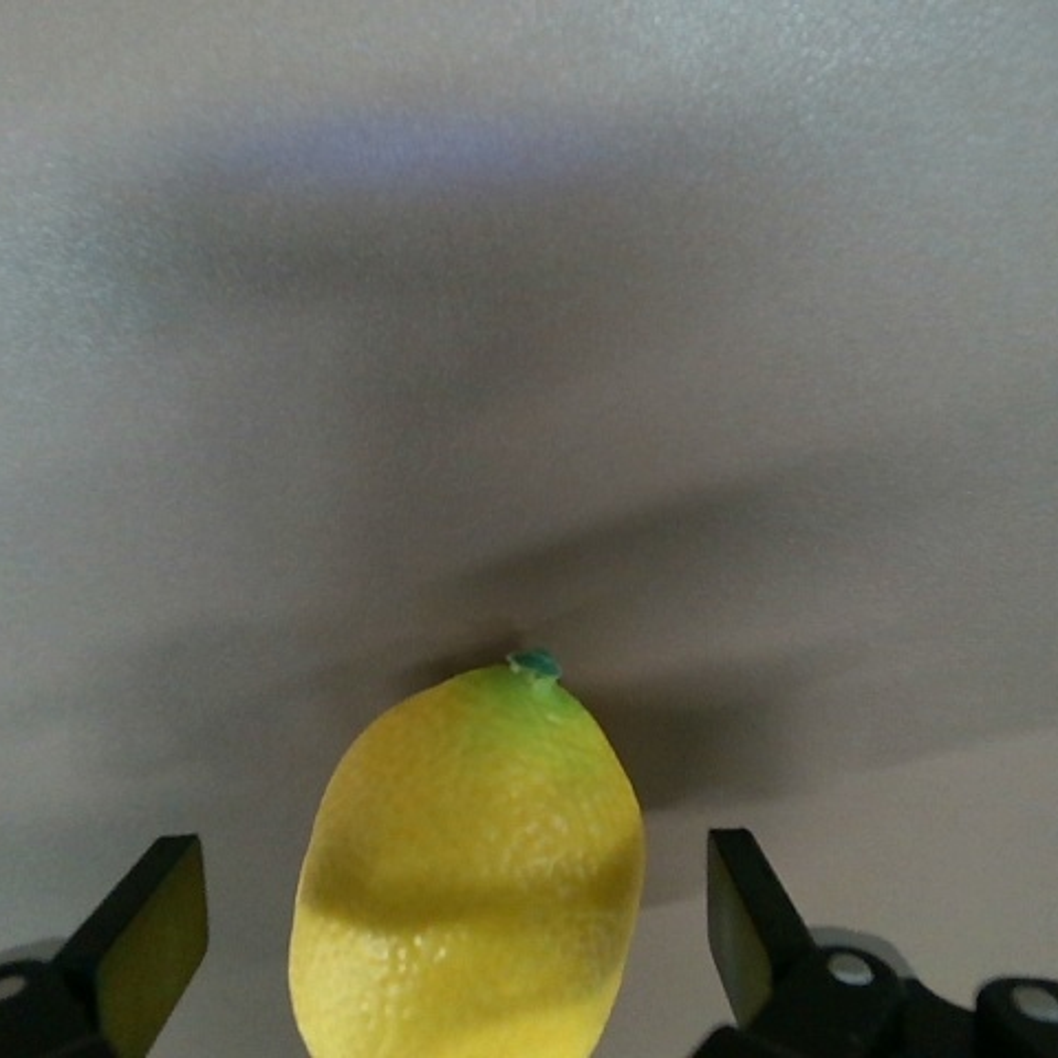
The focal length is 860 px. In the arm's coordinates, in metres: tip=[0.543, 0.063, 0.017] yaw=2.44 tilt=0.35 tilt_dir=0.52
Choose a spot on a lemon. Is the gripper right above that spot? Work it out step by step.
Lemon: pixel (468, 871)
Going straight down, the gripper lands at: (458, 842)
Error right in the image ≈ 0.006 m
Error up in the image ≈ 0.022 m, after correcting for the viewing angle (in raw pixels, the point is below the landing spot)
Image right, in the arm's axes = (cos(yaw), sin(yaw)) = (cos(2.44), sin(2.44)) = (-0.764, 0.645)
Image up, in the arm's axes = (-sin(yaw), cos(yaw)) = (-0.645, -0.764)
Move = error right × image right + error up × image up = 0.006 × (-0.764, 0.645) + 0.022 × (-0.645, -0.764) = (-0.019, -0.013) m
New position = tip + move = (0.543, 0.063) + (-0.019, -0.013) = (0.524, 0.050) m
Distance to move = √((-0.019)² + (-0.013)²) = 0.023 m
Lined up (within 0.02 m)? 0.023 ≥ 0.02, so no
